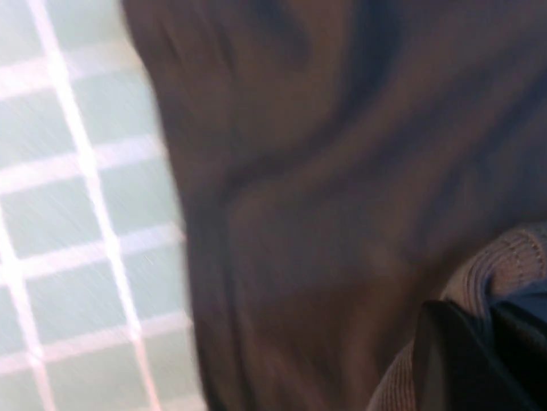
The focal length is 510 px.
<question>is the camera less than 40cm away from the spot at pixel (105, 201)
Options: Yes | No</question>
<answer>Yes</answer>
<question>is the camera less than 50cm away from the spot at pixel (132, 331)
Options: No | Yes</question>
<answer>Yes</answer>
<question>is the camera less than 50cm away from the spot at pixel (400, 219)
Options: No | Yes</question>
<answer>Yes</answer>
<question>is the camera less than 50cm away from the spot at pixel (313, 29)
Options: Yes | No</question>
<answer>Yes</answer>
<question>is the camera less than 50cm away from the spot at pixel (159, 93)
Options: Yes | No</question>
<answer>Yes</answer>
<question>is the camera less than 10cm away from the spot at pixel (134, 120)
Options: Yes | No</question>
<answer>No</answer>
